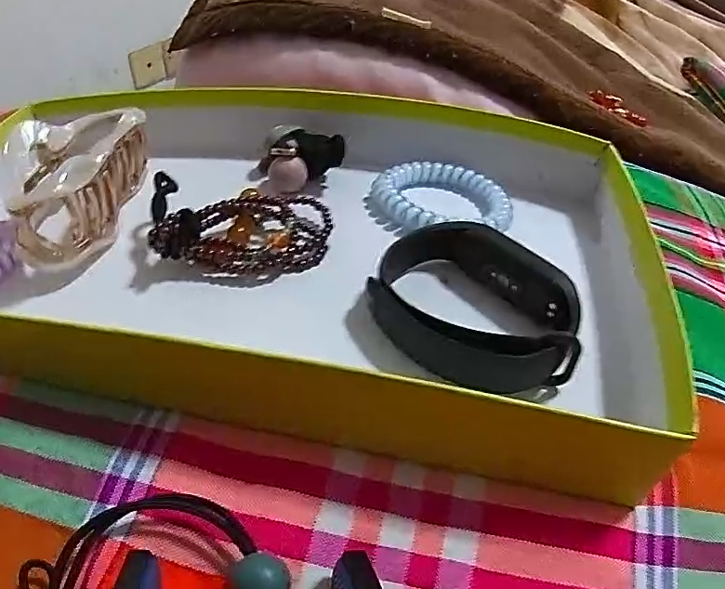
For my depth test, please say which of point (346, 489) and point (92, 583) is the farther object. point (346, 489)
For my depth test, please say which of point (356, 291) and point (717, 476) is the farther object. point (356, 291)
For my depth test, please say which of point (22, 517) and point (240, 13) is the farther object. point (240, 13)
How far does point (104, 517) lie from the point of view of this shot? 4.8 inches
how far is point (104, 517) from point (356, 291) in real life 4.1 inches
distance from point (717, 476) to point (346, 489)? 4.5 inches
